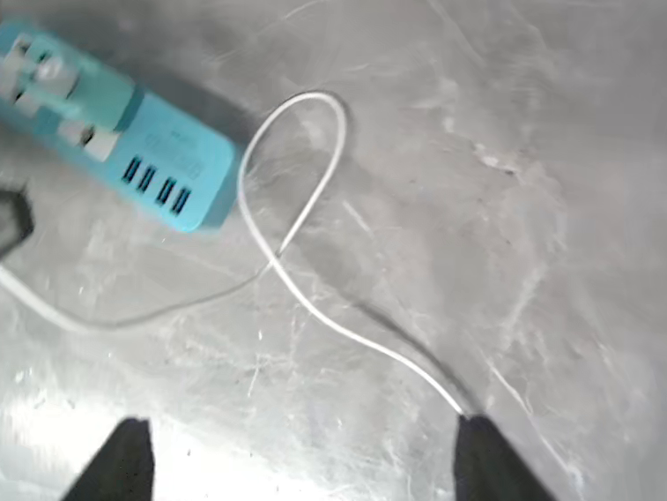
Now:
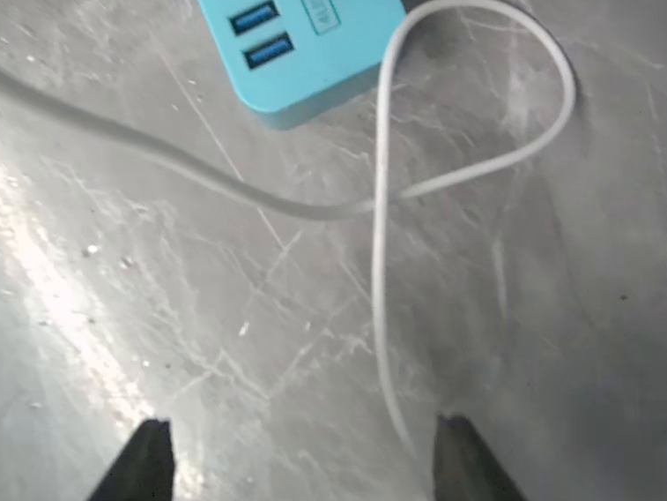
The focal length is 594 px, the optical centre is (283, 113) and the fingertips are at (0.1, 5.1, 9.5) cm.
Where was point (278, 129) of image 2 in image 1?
[216, 229]
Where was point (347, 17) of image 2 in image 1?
[205, 160]
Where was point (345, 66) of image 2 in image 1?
[217, 181]
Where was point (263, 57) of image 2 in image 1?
[181, 205]
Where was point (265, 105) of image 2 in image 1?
[195, 224]
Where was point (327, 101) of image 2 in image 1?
[225, 201]
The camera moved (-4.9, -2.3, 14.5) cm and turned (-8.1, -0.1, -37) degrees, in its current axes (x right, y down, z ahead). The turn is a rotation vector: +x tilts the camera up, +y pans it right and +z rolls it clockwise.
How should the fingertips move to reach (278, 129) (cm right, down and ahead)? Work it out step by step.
In image 1: (216, 229)
Lens distortion: small, but non-square pixels can throw off triangulation
Estimated depth ≈ 18.1 cm
Right of the camera = (x − centre x) × depth / focal length = (278 − 283) × 18.1 / 594 = -0.2 cm
Down from the camera = (y − centre y) × depth / focal length = (129 − 113) × 18.1 / 594 = 0.5 cm
Offset = (right, down, depth) − fingertips = (-0.2, 0.5, 18.1) − (0.1, 5.1, 9.5) = (-0.3, -4.6, 8.6) cm
Between the fingers? no
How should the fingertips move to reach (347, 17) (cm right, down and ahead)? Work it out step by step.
In image 1: (205, 160)
Lens distortion: small
Without the rotation = (205, 160) rotated by (8.1, 0.1, 37) degrees = (219, 25)
Disparity in x = 219 − 347 = -128 px
Pixels from centre = 219 − 283 = -64 px
Depth = (focal length × move right − pixels from centre × move ahead) / disparity = (594 × (-4.9) − (-64) × 14.5) / (-128) = (-2910.6 − (-928)) / (-128) = -1982.6 / (-128) = 15.5 cm
Right of the camera ≈ 1.7 cm
Down from the camera ≈ -2.3 cm
Offset = (right, down, depth) − fingertips = (1.7, -2.3, 15.5) − (0.1, 5.1, 9.5) = (1.6, -7.4, 6.0) cm
Between the fingers? no
